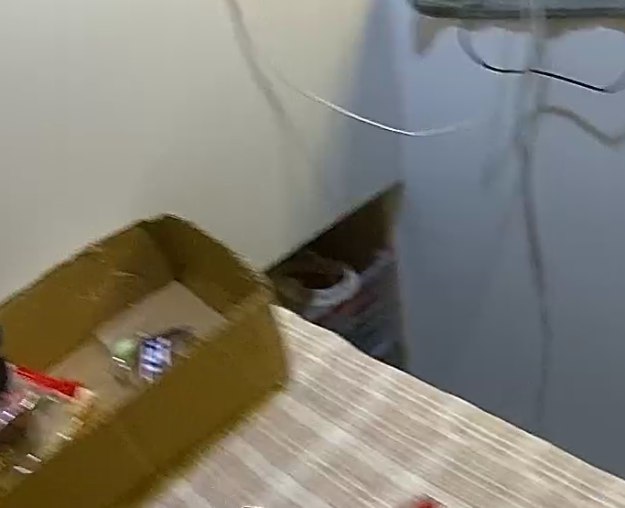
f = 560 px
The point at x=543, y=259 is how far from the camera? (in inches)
26.4 in
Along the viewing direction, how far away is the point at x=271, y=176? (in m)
0.638 m
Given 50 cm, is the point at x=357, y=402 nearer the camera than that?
yes
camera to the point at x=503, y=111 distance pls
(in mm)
621 mm
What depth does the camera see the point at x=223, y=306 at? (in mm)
376 mm
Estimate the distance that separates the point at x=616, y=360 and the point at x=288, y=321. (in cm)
49.4 cm
